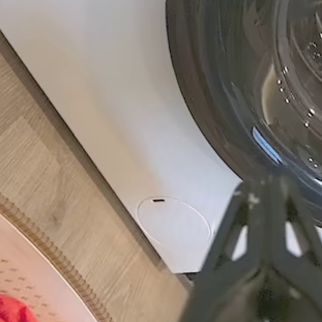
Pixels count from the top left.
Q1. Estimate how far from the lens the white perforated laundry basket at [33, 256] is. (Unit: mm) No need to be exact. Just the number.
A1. 489

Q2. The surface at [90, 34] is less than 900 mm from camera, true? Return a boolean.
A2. True

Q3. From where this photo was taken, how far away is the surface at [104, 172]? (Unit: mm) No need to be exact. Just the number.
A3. 746

